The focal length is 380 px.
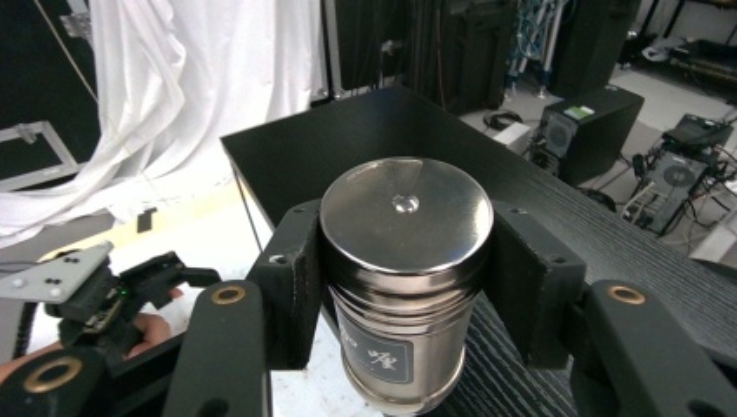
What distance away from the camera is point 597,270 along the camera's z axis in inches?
8.71

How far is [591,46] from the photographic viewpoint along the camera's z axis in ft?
6.595

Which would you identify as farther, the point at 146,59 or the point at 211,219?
the point at 146,59

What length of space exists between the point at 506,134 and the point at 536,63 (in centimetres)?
90.1

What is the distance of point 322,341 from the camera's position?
1.400ft

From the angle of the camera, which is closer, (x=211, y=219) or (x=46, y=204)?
(x=211, y=219)

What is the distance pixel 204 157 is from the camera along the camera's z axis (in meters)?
1.785

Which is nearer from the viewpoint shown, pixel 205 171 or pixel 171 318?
pixel 171 318

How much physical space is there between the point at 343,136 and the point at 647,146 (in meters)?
2.111

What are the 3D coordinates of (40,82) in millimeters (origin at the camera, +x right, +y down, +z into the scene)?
(-1257, -480, 1440)

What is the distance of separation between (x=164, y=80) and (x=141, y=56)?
11.4cm

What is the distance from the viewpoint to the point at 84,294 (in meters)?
0.313

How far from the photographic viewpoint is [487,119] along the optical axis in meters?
2.151

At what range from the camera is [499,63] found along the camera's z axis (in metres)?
2.008

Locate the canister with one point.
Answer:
(404, 278)

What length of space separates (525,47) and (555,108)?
2.603ft

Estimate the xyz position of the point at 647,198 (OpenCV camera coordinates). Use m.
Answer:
(1.041, -0.032, 1.397)

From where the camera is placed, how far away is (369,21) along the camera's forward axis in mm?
1920
